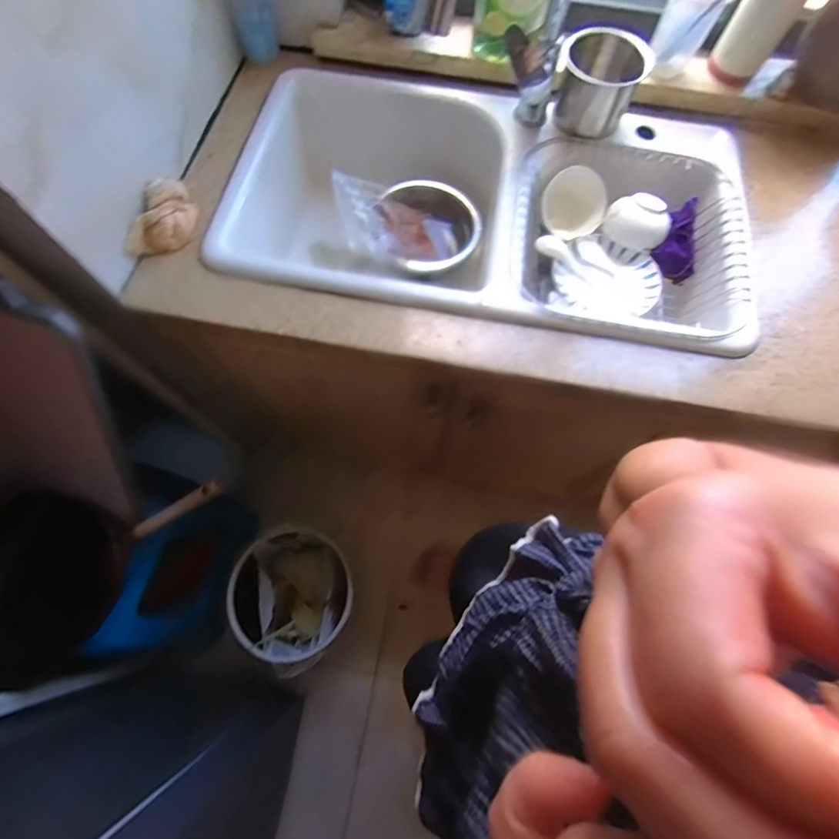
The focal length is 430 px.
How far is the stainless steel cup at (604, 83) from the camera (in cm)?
71.3
